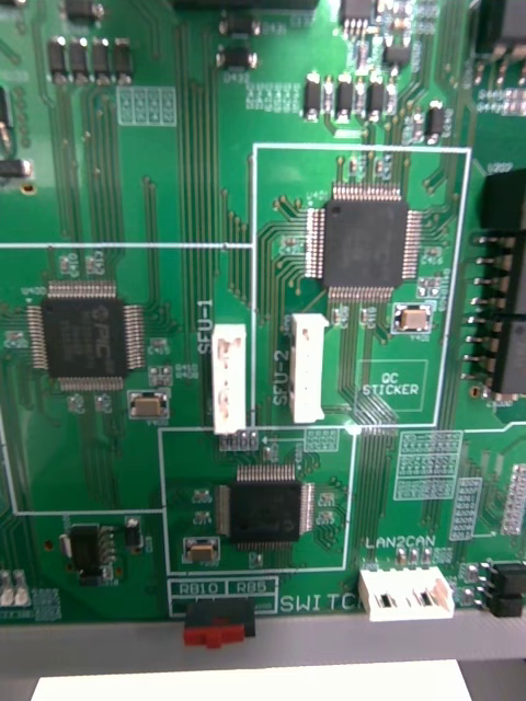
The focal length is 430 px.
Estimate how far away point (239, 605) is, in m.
0.063
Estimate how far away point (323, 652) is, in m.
0.068
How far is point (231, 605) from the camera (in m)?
0.063
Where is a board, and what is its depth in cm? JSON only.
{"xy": [159, 208], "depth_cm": 4.8}
